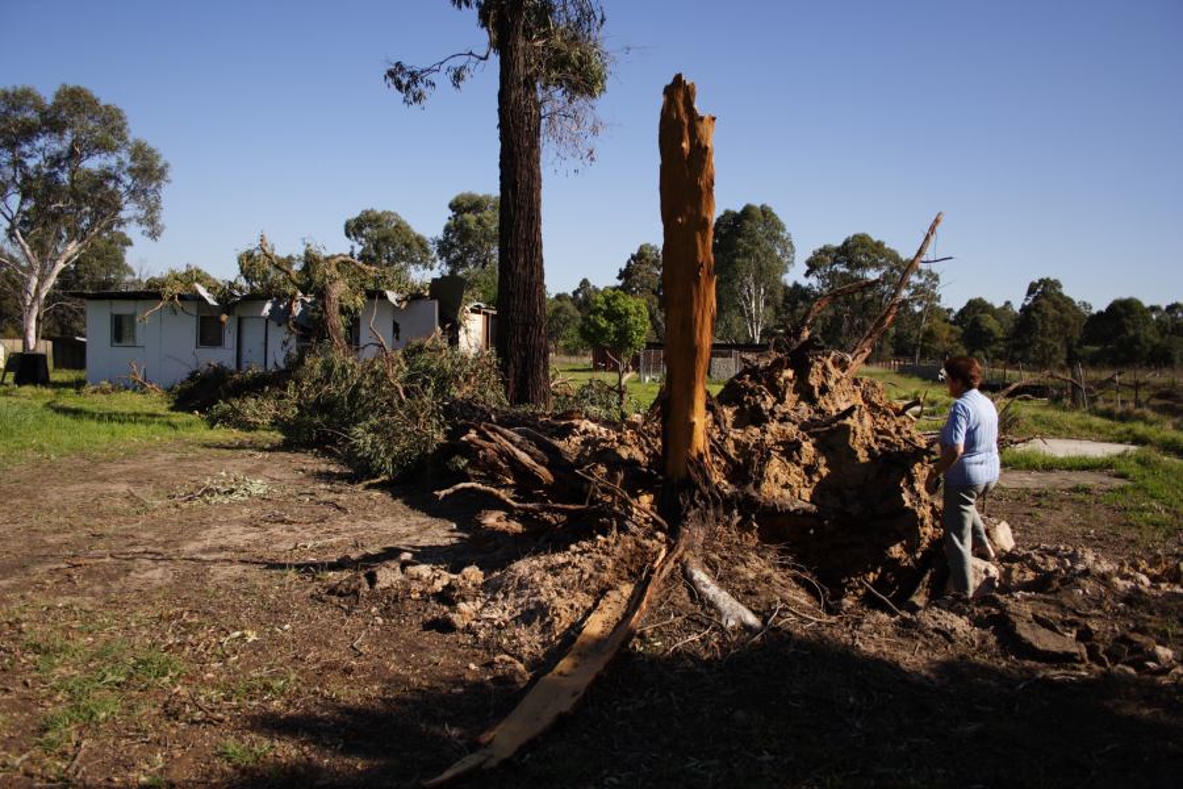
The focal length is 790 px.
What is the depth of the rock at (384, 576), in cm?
525.8
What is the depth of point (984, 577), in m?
5.33
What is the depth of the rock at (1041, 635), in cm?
393.6
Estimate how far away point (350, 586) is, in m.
5.21
